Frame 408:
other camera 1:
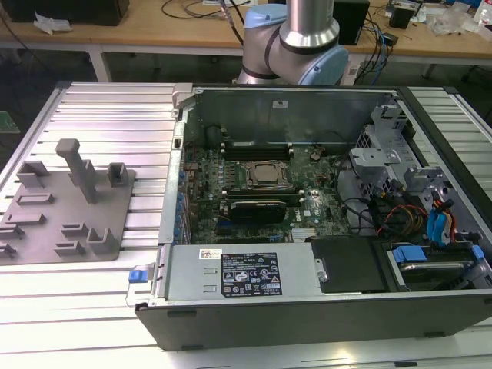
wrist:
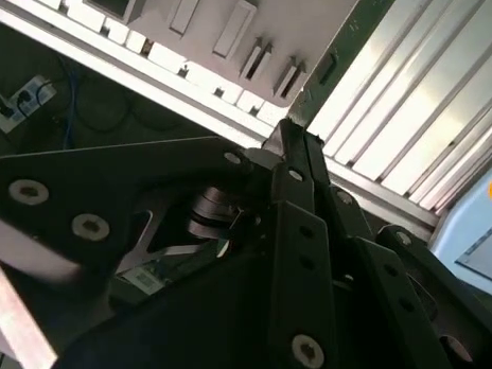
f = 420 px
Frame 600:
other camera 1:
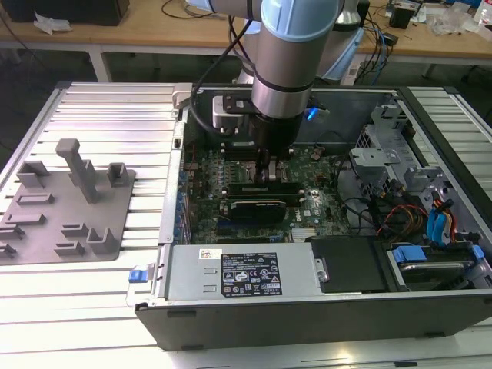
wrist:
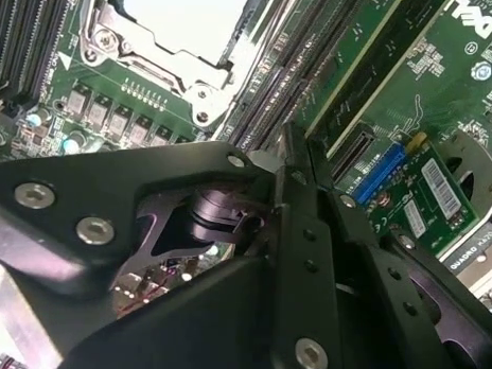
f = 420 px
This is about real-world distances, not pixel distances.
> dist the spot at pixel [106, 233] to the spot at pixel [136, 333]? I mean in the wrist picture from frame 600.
1.9 cm
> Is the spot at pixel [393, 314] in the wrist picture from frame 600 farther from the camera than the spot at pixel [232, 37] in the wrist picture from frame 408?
no
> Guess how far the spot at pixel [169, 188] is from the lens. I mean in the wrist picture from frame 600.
9.7 cm
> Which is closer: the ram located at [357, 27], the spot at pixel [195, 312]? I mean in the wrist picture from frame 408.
the spot at pixel [195, 312]
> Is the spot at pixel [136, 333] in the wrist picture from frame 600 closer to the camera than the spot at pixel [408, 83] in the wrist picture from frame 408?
yes
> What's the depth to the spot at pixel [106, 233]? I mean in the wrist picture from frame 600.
7.5 cm
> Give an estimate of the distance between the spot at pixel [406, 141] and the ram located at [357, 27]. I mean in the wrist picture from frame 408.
29.3 cm
